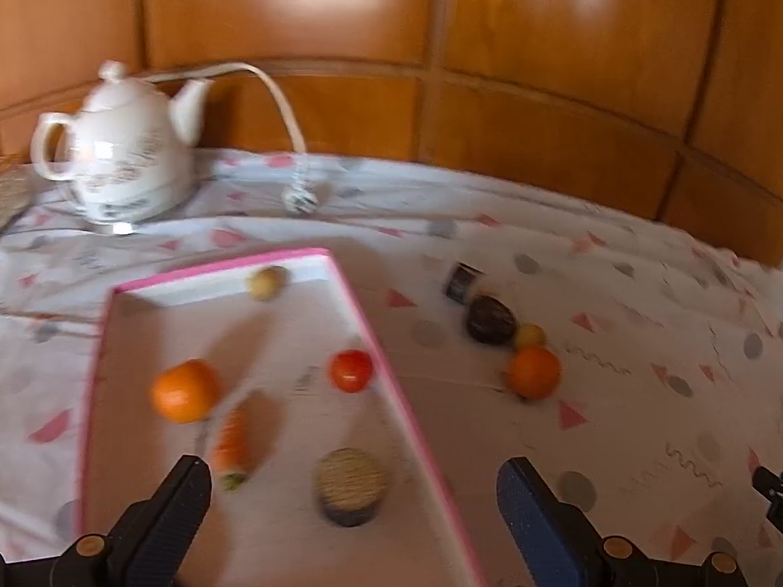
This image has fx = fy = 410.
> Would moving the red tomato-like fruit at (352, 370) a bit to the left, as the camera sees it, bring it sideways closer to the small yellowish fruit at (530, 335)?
no
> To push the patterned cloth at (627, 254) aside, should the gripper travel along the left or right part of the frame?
right
